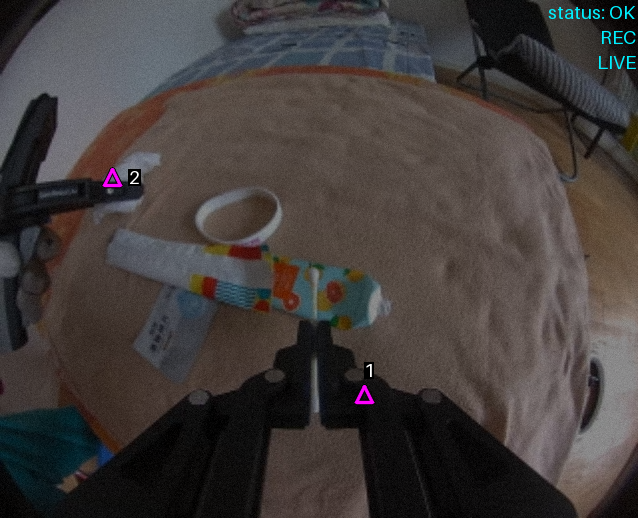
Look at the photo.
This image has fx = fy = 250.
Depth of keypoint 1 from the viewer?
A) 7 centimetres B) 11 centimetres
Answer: A
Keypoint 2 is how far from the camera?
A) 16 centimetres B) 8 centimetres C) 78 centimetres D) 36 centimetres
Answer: A
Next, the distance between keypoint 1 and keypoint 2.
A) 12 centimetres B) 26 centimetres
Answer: B
